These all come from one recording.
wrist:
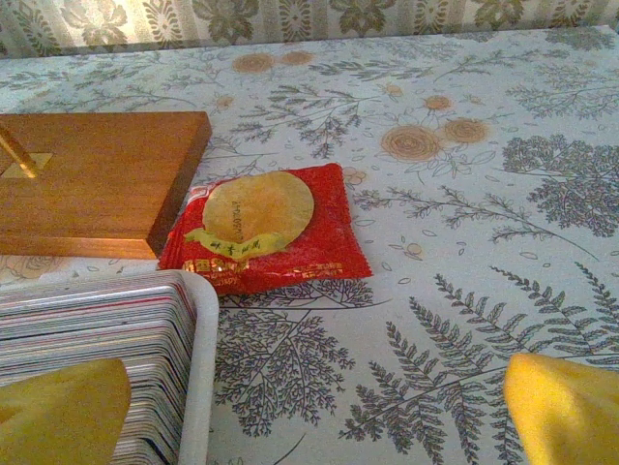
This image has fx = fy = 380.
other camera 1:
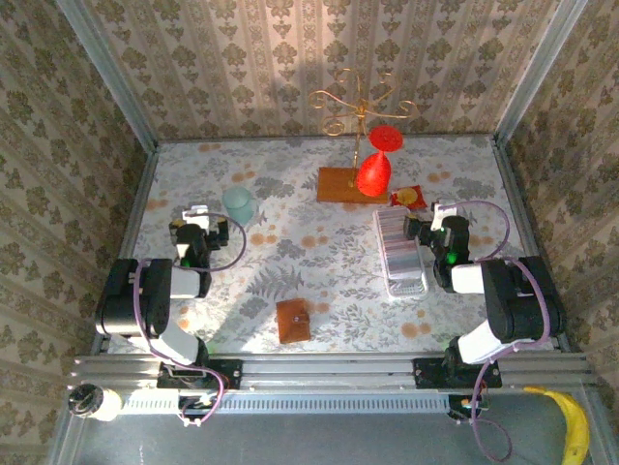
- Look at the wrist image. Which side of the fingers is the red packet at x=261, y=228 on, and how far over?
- Close to 26 mm to the left.
